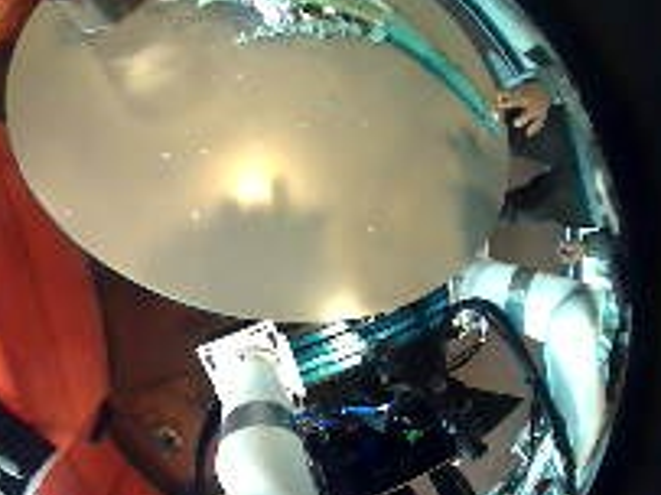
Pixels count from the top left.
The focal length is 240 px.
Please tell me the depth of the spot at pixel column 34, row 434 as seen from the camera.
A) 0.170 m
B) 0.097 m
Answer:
A
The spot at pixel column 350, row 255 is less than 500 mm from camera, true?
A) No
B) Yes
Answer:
B
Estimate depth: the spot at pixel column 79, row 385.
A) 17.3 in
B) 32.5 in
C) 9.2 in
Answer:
A
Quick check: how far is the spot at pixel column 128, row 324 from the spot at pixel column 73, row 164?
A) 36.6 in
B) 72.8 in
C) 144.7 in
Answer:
A
